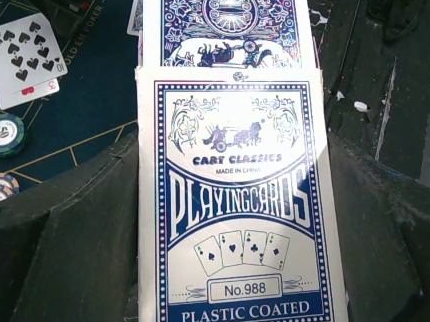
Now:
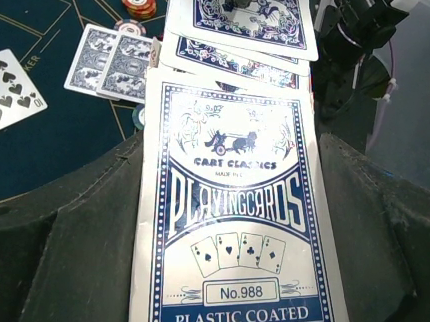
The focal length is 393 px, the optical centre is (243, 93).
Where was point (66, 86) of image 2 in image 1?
[129, 32]
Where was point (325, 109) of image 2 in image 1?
[389, 31]
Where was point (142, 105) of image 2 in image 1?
hidden
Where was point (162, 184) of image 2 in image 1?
moved
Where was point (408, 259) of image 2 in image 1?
on the gripper
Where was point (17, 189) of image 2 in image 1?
[98, 128]
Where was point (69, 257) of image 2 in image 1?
on the gripper
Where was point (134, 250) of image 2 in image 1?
moved
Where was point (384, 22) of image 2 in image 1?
out of view
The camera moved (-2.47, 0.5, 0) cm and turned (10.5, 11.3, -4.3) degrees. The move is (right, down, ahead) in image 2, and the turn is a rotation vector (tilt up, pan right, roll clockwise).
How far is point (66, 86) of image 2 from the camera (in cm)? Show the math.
Same point in image 1: (129, 32)
Lens distortion: small
With the camera's turn undone = (129, 32) rotated by (-10.5, -11.3, 4.3) degrees = (44, 91)
Disparity in x = 44 − 66 = -22 px
Pixels from centre = 44 − 243 = -199 px
Depth = (focal length × move right − pixels from centre × move ahead) ÷ disparity = (393 × (-2.47) − (-199) × 0) ÷ (-22) = (-970.71 − 0) ÷ (-22) = -970.71 ÷ (-22) = 44.1 cm
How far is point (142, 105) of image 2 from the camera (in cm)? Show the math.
Same point in image 1: hidden, so can't triangulate
Depth by eye ≈ 45.4 cm
